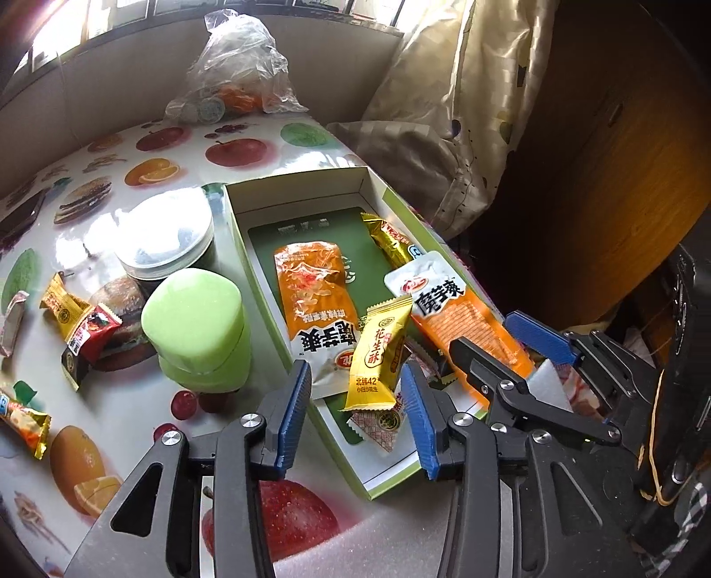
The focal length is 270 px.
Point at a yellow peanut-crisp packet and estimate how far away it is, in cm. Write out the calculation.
Position in the image: (376, 364)
Edges: (355, 349), (401, 357)
Size in pixels = √((401 - 355)² + (357 - 349)²) = 47 px
Actual size ≈ 2.9 cm
Distance from the camera = focal length · actual size / size in pixels = 270 · 2.9 / 47 = 16.7 cm
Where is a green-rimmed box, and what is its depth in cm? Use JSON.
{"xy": [314, 205], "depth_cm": 25.5}
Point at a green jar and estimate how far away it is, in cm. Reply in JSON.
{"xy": [193, 319], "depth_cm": 10.6}
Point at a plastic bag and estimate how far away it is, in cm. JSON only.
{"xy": [257, 79], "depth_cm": 28.4}
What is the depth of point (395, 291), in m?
0.195
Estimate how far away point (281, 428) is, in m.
0.076
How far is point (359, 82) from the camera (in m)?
0.521
